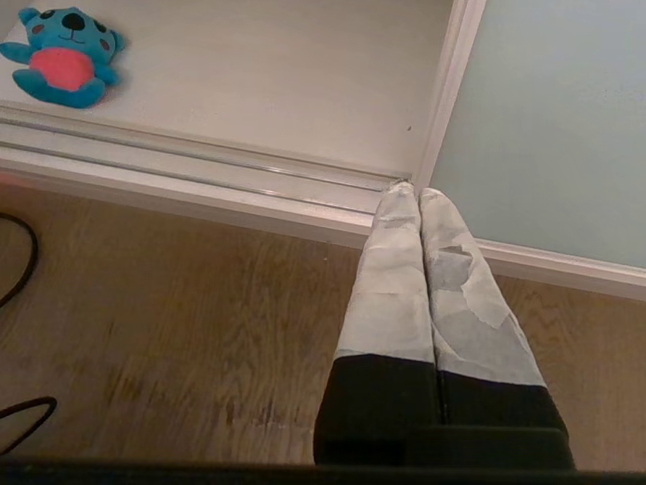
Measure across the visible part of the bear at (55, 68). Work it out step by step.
True size ≈ 15.6 cm
Edge pixels: (37, 99), (87, 15)
Apparent size = √((87 − 37)² + (99 − 15)²) = 98 px
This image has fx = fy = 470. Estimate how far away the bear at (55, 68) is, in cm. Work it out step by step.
Depth = focal length × true size / apparent size = 470 × 15.6 / 98 = 74.8 cm
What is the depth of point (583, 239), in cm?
64.4
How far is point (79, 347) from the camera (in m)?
0.672
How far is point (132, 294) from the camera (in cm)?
71.0
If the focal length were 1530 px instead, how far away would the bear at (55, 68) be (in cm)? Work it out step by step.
Depth = focal length × true size / apparent size = 1530 × 15.6 / 98 = 243.6 cm
